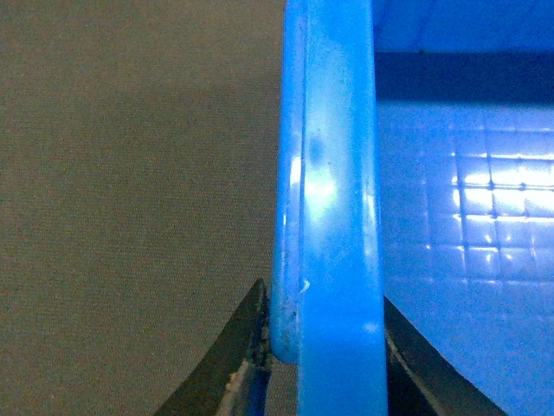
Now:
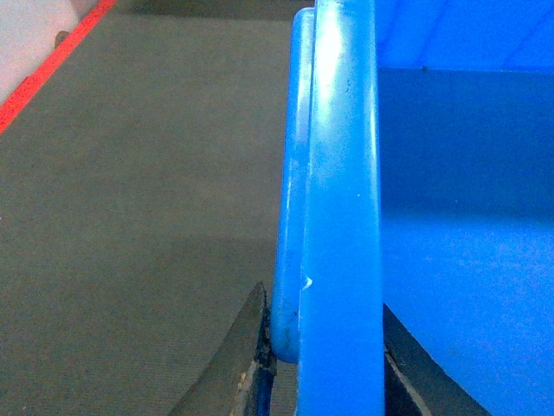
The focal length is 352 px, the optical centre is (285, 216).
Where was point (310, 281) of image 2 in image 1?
moved
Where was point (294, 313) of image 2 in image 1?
moved
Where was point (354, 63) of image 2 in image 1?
moved
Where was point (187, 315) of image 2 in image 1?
[170, 174]
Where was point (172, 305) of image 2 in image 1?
[148, 159]
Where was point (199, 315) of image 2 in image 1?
[187, 172]
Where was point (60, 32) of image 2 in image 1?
out of view
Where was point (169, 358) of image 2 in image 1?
[149, 231]
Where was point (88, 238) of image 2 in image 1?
[16, 65]
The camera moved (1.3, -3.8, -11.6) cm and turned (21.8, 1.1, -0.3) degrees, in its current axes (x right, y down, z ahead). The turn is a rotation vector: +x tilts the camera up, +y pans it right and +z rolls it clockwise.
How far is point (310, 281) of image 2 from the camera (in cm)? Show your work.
In image 1: it moved, so can't triangulate
Depth ≈ 6.6 cm
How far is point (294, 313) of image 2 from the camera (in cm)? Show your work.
In image 1: it moved, so can't triangulate
Depth ≈ 8.4 cm
